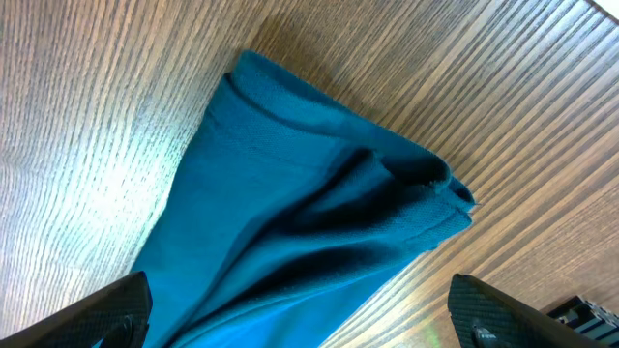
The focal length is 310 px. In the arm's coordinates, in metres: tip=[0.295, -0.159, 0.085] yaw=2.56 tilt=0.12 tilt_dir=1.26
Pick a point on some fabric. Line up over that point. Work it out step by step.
Fabric: at (312, 201)
Going straight down, the gripper lands at: (302, 161)
Error right in the image ≈ 0.006 m
Error up in the image ≈ -0.027 m
Image right, in the arm's axes = (cos(yaw), sin(yaw)) = (cos(2.56), sin(2.56)) = (-0.836, 0.549)
Image up, in the arm's axes = (-sin(yaw), cos(yaw)) = (-0.549, -0.836)
Move = error right * image right + error up * image up = 0.006 * (-0.836, 0.549) + (-0.027) * (-0.549, -0.836) = (0.010, 0.026) m
Goal = tip + move = (0.295, -0.159) + (0.010, 0.026) = (0.305, -0.133) m
Length of the move = sqrt(0.010^2 + 0.026^2) = 0.028 m
Lined up before the move (within 0.02 m)? 0.028 >= 0.02, so no
